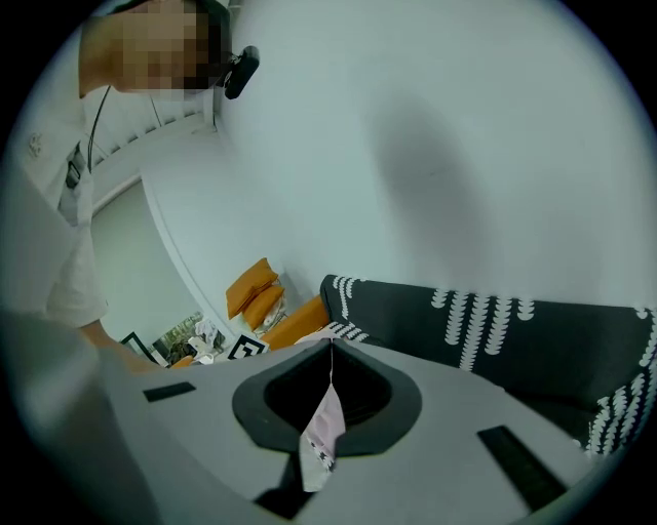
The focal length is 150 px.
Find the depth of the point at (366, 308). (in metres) 0.734
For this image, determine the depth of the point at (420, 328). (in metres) 0.498
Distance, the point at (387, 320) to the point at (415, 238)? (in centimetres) 38.3
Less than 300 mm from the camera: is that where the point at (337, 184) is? no
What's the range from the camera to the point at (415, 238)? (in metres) 0.452
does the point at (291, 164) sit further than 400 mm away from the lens yes
